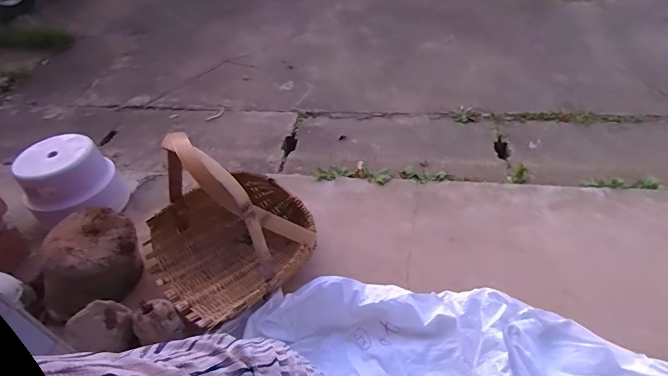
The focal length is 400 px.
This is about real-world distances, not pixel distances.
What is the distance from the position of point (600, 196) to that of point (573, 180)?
0.096m

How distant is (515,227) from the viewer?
117.9 cm

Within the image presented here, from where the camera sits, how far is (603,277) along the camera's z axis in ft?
3.345

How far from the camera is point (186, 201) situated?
1.089m

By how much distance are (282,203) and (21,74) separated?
1.772m

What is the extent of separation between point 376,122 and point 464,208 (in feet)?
1.939

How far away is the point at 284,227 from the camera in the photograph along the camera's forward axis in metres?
0.890

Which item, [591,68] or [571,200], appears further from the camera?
[591,68]

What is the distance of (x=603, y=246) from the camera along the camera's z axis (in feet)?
3.598

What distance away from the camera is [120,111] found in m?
1.814

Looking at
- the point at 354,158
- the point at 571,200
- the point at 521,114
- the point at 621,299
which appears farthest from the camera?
the point at 521,114

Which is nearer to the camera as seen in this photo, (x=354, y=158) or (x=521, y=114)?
(x=354, y=158)

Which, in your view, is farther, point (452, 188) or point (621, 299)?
point (452, 188)

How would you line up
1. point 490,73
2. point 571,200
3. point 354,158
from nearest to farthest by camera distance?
point 571,200
point 354,158
point 490,73

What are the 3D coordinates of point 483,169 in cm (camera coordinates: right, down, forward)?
(53.3, -6.7, 143.7)

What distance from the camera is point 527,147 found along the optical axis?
4.942 ft

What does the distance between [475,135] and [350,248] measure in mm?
747

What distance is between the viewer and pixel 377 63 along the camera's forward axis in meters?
1.990

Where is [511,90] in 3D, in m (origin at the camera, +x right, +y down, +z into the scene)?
(0.884, -0.484, 2.010)

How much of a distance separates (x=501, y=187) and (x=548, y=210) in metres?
0.158

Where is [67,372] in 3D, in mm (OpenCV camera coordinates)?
(-125, 86, 189)

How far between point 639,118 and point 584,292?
1027mm

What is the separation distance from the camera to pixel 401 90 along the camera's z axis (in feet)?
6.276
